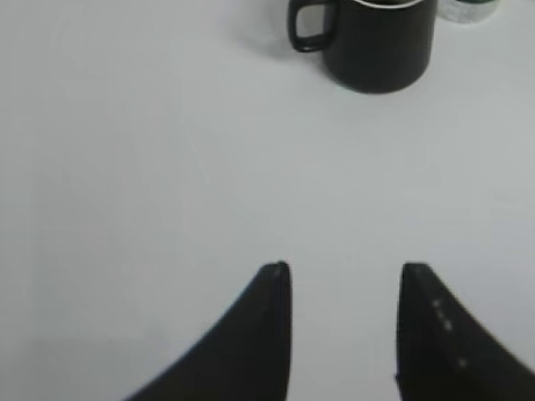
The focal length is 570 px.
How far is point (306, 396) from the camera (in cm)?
32.1
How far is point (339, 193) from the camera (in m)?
0.399
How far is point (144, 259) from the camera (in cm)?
36.6
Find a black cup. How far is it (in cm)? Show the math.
Pixel: (380, 14)
Edge pixels: (288, 3), (434, 21)
Apparent span = sqrt((434 - 288)^2 + (21 - 3)^2) = 147 px
True span ≈ 10.8 cm
Depth = focal length * true span / apparent span = 570 * 10.8 / 147 = 41.9 cm
